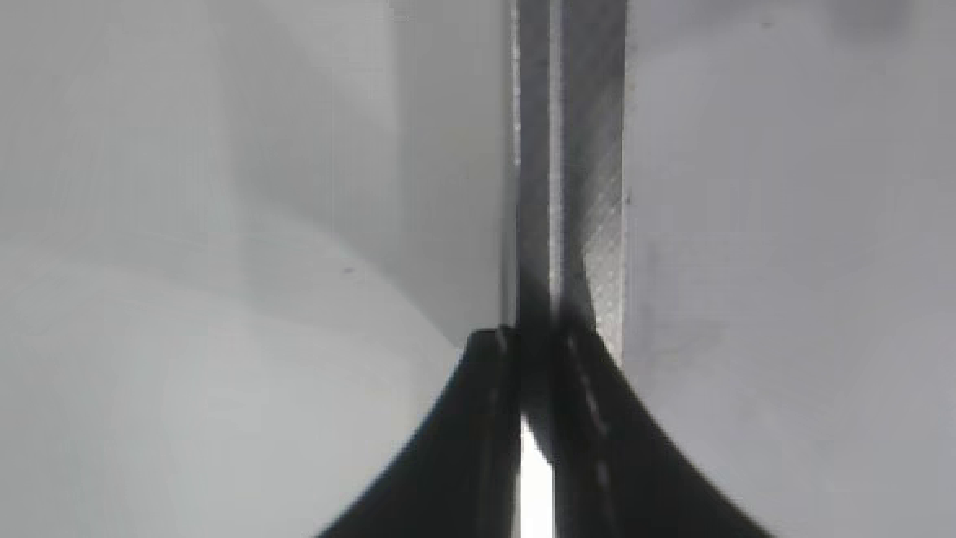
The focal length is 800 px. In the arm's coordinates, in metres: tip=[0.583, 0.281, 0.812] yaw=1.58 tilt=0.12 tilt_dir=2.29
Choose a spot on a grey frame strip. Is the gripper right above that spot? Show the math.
Grey frame strip: pixel (574, 77)
Where the gripper would land: (526, 346)
Error right in the picture ~ 0.006 m
Error up in the picture ~ 0.047 m
Picture right, in the arm's axes = (cos(yaw), sin(yaw)) = (cos(1.58), sin(1.58)) = (-0.009, 1.000)
Picture up, in the arm's axes = (-sin(yaw), cos(yaw)) = (-1.000, -0.009)
Move = error right * picture right + error up * picture up = 0.006 * (-0.009, 1.000) + 0.047 * (-1.000, -0.009) = (-0.047, 0.006) m
Target = tip + move = (0.583, 0.281) + (-0.047, 0.006) = (0.536, 0.287) m
Length of the move = sqrt((-0.047)**2 + 0.006**2) = 0.047 m
Lined up (within 0.02 m)? 0.047 >= 0.02, so no
